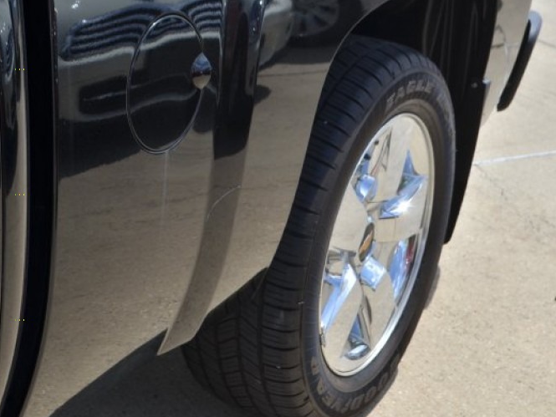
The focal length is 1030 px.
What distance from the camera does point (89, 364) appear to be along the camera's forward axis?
5.41 feet

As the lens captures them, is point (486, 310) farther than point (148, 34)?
Yes

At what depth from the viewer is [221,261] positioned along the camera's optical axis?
178 cm

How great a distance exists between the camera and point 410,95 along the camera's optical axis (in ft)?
7.20

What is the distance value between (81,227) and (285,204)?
502mm

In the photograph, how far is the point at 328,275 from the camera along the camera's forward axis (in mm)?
2260

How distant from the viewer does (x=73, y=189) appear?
1.42m

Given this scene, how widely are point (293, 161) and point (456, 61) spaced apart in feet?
2.91

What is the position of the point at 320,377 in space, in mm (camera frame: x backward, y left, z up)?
(-2245, -93, -370)

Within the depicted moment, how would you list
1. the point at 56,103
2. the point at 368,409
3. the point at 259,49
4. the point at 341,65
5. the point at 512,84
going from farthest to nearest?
the point at 512,84, the point at 368,409, the point at 341,65, the point at 259,49, the point at 56,103

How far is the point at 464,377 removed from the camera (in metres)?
2.73

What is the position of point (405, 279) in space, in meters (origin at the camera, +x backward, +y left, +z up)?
(-2.61, -0.32, -0.18)

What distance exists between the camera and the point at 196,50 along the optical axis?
1.52m

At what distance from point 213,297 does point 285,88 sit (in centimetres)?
40

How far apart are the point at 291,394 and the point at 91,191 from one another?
0.90m

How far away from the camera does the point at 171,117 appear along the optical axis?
4.97 ft

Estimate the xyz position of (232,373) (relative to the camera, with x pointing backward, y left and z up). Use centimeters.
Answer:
(-221, 10, -36)

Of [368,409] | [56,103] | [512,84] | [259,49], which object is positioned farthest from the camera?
[512,84]

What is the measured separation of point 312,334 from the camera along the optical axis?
215cm

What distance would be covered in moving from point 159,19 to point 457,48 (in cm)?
125

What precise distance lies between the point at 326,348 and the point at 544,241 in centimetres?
144

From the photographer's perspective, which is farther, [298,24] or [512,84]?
[512,84]

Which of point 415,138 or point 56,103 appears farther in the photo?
point 415,138
